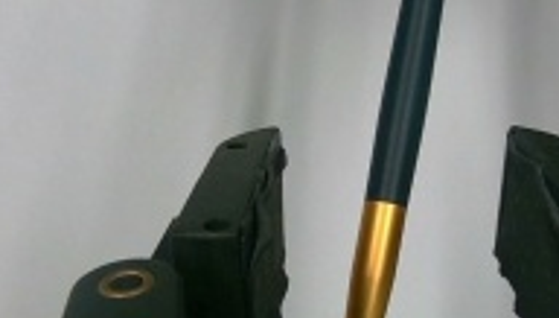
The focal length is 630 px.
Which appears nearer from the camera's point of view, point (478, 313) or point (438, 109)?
point (478, 313)

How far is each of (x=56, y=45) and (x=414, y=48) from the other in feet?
0.59

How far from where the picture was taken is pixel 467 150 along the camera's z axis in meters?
0.24

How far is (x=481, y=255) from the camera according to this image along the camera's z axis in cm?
21.8

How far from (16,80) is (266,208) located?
0.608 feet

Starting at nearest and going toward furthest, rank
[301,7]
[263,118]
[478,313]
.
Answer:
[478,313], [263,118], [301,7]

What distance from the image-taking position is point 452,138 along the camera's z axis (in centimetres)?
23.8

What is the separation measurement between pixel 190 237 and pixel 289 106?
168mm

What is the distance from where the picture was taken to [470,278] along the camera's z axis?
21.5 centimetres

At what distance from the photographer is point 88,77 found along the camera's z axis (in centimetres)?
25.1

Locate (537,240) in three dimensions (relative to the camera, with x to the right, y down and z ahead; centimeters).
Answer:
(3.9, 1.2, 9.1)

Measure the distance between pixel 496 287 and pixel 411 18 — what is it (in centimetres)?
12.9

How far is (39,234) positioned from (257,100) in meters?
0.09

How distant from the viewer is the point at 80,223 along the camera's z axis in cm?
22.6

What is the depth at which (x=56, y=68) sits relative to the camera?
0.829 ft

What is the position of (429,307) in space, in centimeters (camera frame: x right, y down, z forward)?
(5.2, 5.1, 21.0)

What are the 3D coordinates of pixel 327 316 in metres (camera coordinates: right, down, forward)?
(0.016, 0.053, 0.210)

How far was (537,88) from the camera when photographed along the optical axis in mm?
246

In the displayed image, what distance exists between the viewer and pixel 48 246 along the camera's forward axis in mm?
223

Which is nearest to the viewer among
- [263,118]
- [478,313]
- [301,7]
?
[478,313]

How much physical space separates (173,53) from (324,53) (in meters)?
0.06
